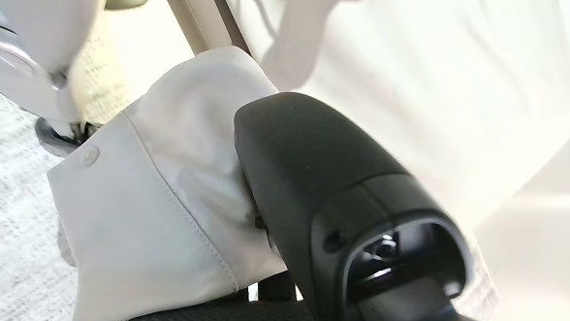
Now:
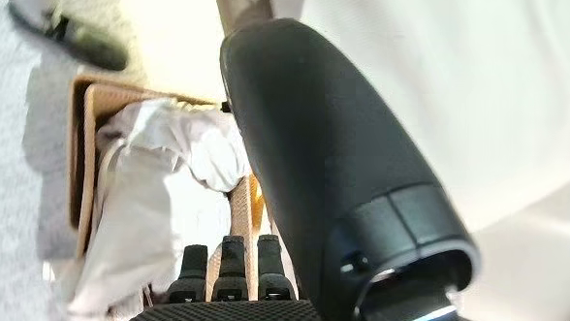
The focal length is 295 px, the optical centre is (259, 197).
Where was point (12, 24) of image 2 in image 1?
[39, 137]
